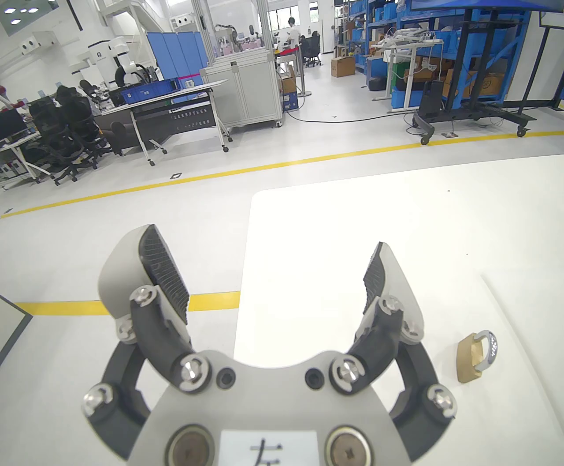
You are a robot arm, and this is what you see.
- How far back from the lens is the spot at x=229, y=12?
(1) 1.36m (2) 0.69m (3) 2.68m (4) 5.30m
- 3
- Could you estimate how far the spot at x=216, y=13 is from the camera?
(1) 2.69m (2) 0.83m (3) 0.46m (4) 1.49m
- 1
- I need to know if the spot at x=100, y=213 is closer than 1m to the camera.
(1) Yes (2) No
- 2
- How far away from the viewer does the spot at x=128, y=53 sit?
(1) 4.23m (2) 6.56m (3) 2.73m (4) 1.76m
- 3
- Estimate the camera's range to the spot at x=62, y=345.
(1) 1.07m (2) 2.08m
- 1
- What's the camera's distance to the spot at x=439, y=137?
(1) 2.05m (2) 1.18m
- 1
